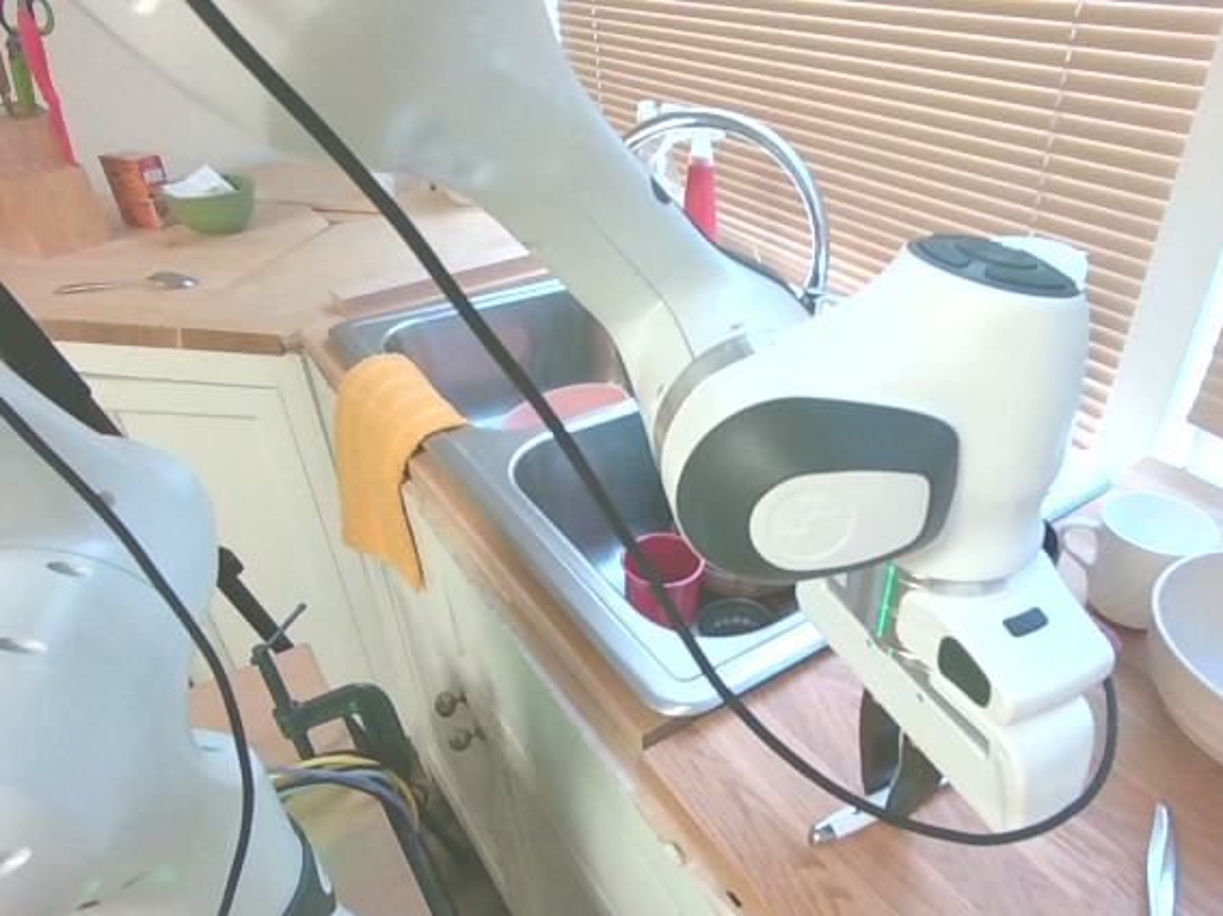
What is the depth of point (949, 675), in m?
0.379
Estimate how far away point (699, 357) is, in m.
0.352
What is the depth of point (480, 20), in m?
0.227
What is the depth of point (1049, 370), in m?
0.322
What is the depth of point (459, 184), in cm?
32.2
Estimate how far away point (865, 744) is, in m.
0.517
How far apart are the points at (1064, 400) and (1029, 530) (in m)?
0.065
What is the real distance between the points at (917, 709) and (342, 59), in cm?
37.1
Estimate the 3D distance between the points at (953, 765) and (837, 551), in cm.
16.0
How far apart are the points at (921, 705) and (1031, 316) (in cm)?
20.9
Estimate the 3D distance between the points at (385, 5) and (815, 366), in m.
0.176
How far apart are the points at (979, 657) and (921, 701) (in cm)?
7.9
